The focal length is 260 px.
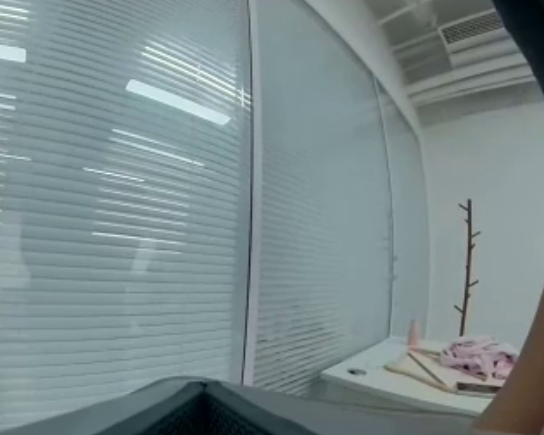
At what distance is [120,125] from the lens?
45.0 cm

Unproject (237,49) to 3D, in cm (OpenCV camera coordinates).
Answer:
(-8.1, -50.6, 73.1)

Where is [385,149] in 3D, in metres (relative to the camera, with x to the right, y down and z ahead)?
(0.669, -0.402, 1.544)

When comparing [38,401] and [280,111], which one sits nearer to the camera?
[38,401]

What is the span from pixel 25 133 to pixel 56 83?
0.12 metres

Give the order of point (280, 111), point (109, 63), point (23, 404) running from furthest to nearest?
point (280, 111)
point (109, 63)
point (23, 404)

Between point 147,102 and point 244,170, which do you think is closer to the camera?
point 147,102

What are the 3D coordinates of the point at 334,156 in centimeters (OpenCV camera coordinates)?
(24.3, -23.7, 103.9)

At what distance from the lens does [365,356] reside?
1018mm

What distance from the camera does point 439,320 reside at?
2.04 metres

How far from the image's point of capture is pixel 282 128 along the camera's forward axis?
0.81m

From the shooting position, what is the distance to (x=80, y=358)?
329mm

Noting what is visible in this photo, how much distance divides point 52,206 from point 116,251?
0.459 feet

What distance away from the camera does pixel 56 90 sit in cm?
36.3

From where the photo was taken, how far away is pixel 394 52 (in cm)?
237.7

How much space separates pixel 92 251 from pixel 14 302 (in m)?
0.16

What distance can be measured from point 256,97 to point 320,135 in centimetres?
32.8

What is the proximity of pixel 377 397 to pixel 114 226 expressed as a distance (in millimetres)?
860

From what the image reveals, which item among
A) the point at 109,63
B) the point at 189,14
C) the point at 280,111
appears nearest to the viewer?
the point at 109,63

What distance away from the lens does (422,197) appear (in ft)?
6.90

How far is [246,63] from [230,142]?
11.29 inches

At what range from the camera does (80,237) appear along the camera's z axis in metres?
0.37

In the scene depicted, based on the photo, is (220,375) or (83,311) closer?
(83,311)
